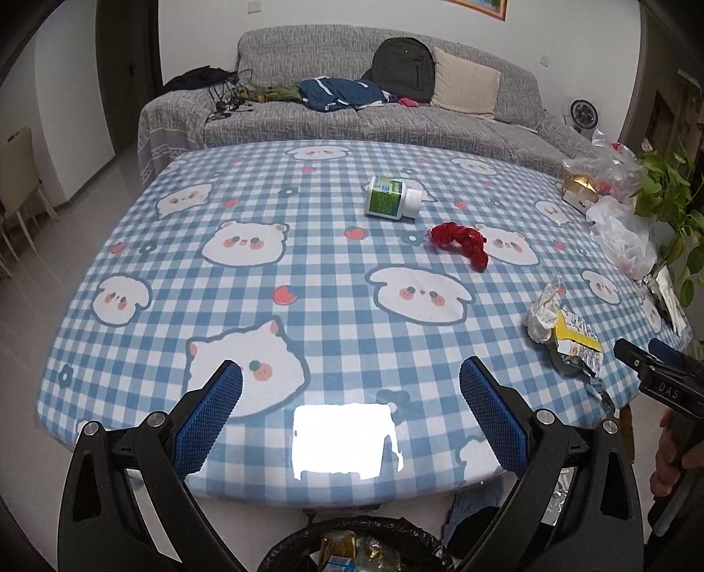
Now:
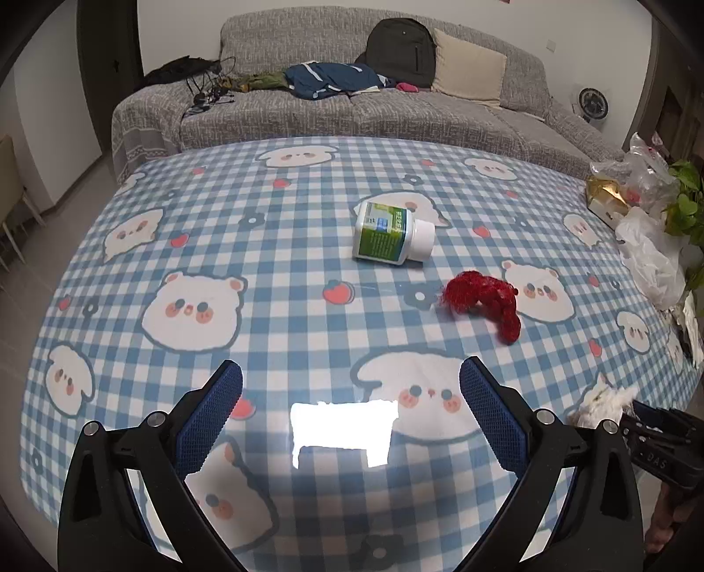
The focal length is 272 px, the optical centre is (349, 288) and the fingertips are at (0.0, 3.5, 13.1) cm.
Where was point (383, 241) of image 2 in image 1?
[386, 199]
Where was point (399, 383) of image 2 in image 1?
[399, 284]
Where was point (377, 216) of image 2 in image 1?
[382, 184]
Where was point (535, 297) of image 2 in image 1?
[503, 248]
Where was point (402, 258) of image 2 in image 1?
[399, 214]
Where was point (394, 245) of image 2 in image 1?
[393, 203]
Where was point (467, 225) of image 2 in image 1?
[449, 201]
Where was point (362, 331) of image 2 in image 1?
[372, 255]
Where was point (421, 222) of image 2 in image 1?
[413, 190]
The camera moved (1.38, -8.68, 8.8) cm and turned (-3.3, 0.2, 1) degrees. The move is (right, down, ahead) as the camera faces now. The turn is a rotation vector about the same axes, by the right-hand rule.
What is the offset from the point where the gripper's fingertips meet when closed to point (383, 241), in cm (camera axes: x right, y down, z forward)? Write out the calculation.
Match in image 1: (386, 199)
Lens distortion: too large to triangulate
Depth by eye ≈ 22.1 cm
Right of the camera = (x - centre x) × depth / focal length = (383 - 349) × 22.1 / 272 = 2.8 cm
Down from the camera = (y - centre y) × depth / focal length = (241 - 288) × 22.1 / 272 = -3.8 cm
Offset = (right, down, depth) - fingertips = (2.8, -3.8, 22.1) - (0.0, 3.5, 13.1) = (2.8, -7.3, 9.0) cm
Between the fingers? no
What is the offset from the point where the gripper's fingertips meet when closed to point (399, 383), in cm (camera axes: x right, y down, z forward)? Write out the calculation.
Match in image 1: (399, 284)
Lens distortion: small
Corrected for the turn = (399, 284) rotated by (3.3, -0.2, -1) degrees = (398, 267)
Shift in y = 267 - 383 = -116 px
Pixels from centre = 267 - 288 = -21 px
Depth = (focal length × move down - pixels from centre × move ahead) / shift = (272 × (-8.68) - (-21) × 8.8) / (-116) = (-2360.96 - (-184.8)) / (-116) = -2176.16 / (-116) = 18.8 cm
Right of the camera ≈ 3.7 cm
Down from the camera ≈ 6.9 cm
Offset = (right, down, depth) - fingertips = (3.7, 6.9, 18.8) - (0.0, 3.5, 13.1) = (3.7, 3.4, 5.7) cm
Between the fingers? no
